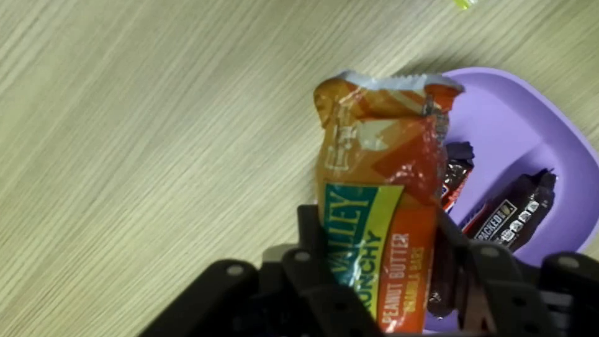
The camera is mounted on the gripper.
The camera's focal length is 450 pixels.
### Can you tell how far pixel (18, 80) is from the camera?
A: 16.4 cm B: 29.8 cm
B

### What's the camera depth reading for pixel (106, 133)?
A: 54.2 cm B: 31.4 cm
B

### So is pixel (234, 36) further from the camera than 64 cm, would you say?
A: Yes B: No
B

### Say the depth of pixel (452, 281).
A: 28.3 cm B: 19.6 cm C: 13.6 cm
C

